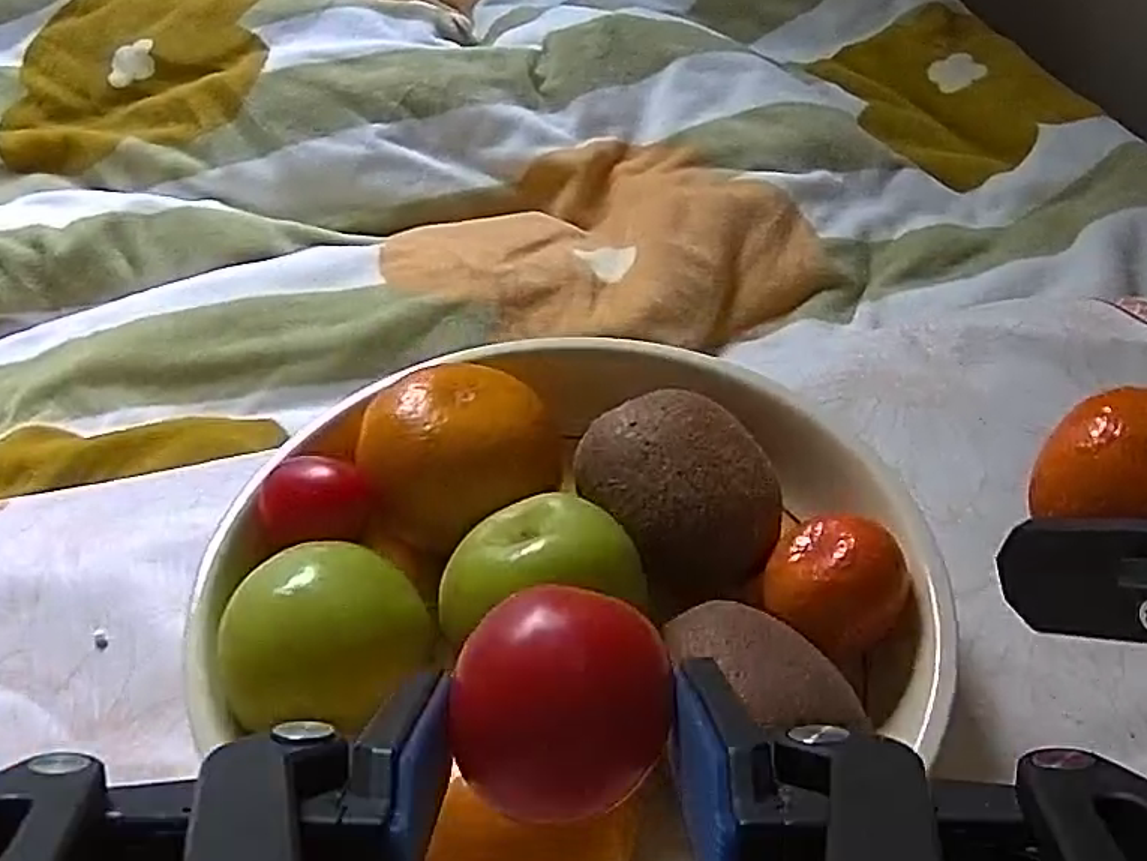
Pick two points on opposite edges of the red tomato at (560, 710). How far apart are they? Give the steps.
Real span ≈ 3.2 cm
Edge pixels: (560, 587), (560, 822)
Span in the image = 822 - 587 = 235 px
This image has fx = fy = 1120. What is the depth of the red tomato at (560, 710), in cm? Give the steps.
Depth = focal length · real span / span in the image = 1120 · 3.2 / 235 = 15.3 cm
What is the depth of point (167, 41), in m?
0.876
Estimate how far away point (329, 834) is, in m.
0.102
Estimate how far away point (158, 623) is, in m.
0.325
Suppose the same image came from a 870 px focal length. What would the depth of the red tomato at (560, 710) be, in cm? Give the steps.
Depth = focal length · real span / span in the image = 870 · 3.2 / 235 = 11.8 cm
